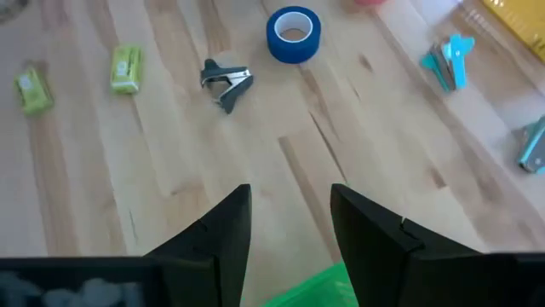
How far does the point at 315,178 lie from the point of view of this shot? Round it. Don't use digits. Twenty-eight centimetres.
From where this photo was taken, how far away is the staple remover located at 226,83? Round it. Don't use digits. Thirty-two centimetres.
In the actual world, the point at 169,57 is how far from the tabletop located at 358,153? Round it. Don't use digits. Twenty-four centimetres.
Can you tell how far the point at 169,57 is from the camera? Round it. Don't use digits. Thirty-three centimetres.
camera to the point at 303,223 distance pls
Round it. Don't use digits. Twenty-six centimetres.
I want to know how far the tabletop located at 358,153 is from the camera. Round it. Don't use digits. Twenty-eight centimetres.
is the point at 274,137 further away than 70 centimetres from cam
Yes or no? No.
